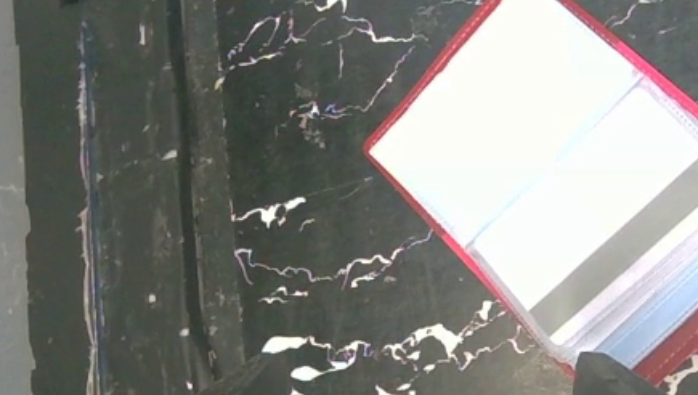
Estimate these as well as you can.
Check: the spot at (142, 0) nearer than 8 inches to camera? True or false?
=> false
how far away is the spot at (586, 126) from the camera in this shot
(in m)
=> 0.258 metres
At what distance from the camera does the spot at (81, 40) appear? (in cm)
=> 44.5 centimetres
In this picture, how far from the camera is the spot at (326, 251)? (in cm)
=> 32.4 centimetres
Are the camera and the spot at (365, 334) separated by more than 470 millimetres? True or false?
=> false
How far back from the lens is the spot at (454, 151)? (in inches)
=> 11.3 inches
